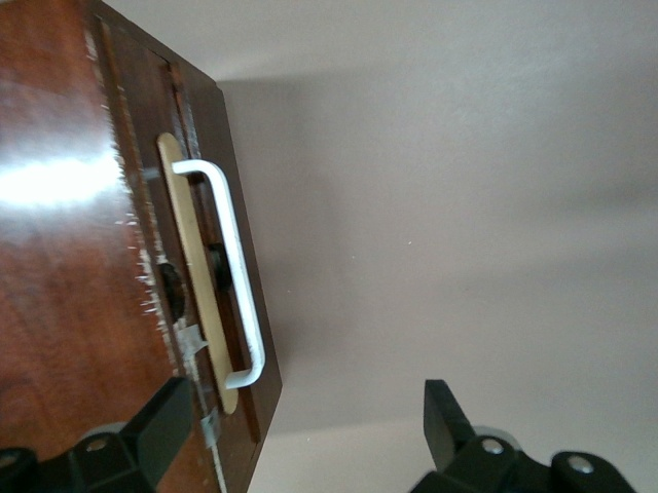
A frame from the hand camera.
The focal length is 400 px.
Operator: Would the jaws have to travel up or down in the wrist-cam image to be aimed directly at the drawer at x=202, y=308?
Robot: Up.
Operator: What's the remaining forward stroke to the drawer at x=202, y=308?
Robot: 10.8 cm.
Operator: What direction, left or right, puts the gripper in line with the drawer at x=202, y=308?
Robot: Left.
